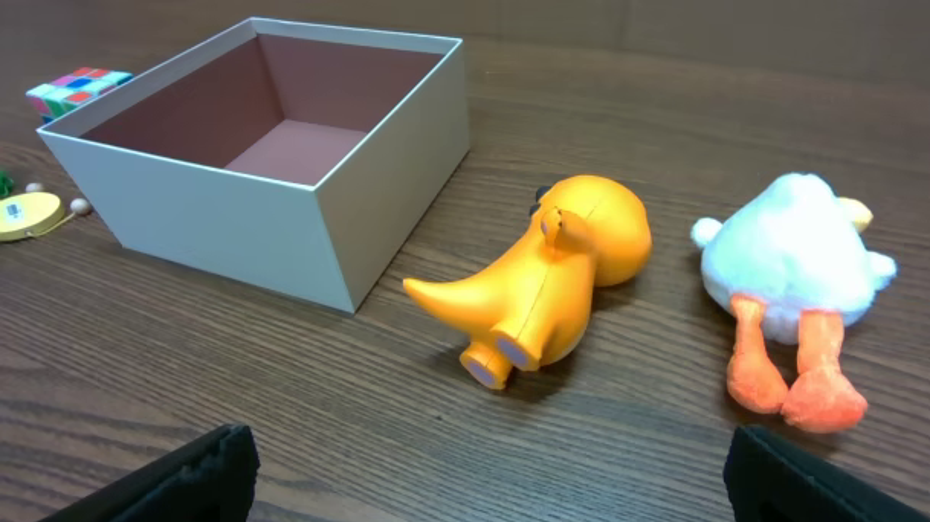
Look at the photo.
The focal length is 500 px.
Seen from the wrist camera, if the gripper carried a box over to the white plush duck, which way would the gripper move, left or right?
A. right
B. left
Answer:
A
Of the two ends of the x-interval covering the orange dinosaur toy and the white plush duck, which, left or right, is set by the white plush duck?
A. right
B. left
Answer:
A
